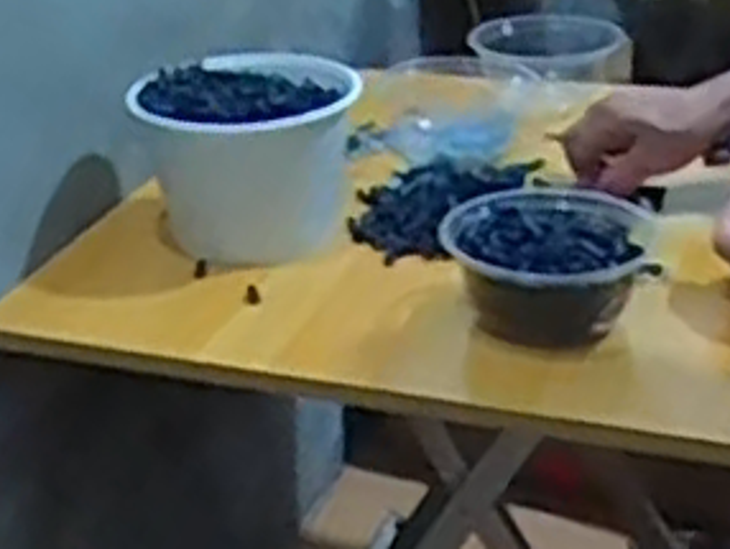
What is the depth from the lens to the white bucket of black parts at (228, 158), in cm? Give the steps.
Opposite edges: (124, 98), (358, 98)
Real span across the view ~ 17.5 cm
Apparent span = 358 - 124 = 234 px
Focal length ~ 1480 px
Distance = focal length * real span / apparent span = 1480 * 17.5 / 234 = 110.7 cm
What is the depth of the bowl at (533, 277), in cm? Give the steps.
Opposite edges: (437, 234), (650, 234)
Real span across the view ~ 14.1 cm
Apparent span = 650 - 437 = 213 px
Distance = focal length * real span / apparent span = 1480 * 14.1 / 213 = 98.0 cm
